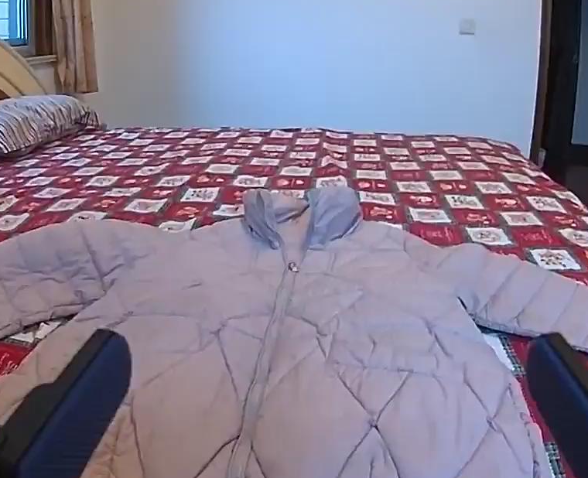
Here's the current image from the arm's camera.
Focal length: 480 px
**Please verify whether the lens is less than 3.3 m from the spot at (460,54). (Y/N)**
Y

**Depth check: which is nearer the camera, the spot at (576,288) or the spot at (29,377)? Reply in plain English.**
In this photo, of the spot at (576,288) and the spot at (29,377), the one closer to the camera is the spot at (29,377).

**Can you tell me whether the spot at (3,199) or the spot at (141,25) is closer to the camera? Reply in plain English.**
In this photo, of the spot at (3,199) and the spot at (141,25), the one closer to the camera is the spot at (3,199).

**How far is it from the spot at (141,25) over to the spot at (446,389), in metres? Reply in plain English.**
The distance separating the spot at (141,25) and the spot at (446,389) is roughly 2.608 m.

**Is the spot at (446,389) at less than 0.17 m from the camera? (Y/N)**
N

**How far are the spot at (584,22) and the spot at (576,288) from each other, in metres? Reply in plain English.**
In the real scene, the spot at (584,22) and the spot at (576,288) are separated by 4.151 m, point to point.

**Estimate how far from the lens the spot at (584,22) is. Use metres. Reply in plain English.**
The camera's distance to the spot at (584,22) comes out to 3.414 m.

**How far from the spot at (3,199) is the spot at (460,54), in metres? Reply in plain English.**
Going straight from the spot at (460,54) to the spot at (3,199) covers 2.278 m.

